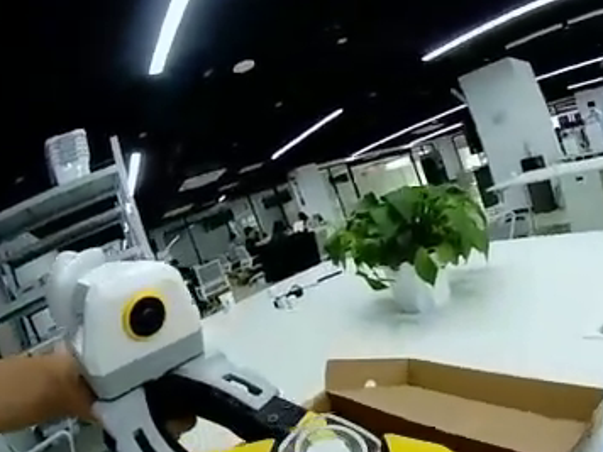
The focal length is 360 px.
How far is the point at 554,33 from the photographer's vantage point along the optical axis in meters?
3.696

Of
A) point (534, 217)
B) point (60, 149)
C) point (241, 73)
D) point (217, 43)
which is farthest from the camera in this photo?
point (534, 217)

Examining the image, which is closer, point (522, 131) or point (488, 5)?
point (488, 5)

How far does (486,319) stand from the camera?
597 millimetres

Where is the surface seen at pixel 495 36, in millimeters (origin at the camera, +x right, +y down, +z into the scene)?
(2571, -2784, 3940)

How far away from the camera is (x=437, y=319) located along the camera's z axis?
69.1 cm

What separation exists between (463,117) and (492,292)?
5765mm

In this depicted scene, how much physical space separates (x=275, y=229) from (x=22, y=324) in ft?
13.603

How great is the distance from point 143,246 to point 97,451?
1.264m

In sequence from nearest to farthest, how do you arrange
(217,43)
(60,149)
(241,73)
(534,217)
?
(60,149)
(217,43)
(241,73)
(534,217)

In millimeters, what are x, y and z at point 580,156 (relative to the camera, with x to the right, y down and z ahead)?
(4082, -1246, 4087)

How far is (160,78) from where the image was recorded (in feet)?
9.818

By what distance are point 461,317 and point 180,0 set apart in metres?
2.273

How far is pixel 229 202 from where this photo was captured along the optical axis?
622.3 centimetres

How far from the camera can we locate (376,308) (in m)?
0.905

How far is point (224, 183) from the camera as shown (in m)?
6.154

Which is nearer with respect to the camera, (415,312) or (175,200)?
(415,312)

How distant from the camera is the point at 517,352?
443 millimetres

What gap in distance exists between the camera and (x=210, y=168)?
18.979ft

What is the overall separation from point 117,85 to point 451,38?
3697 mm

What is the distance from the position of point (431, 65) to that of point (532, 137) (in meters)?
1.899

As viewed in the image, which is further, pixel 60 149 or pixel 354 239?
pixel 60 149

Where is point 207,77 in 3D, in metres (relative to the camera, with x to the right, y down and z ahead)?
(-0.959, -1.538, 3.330)
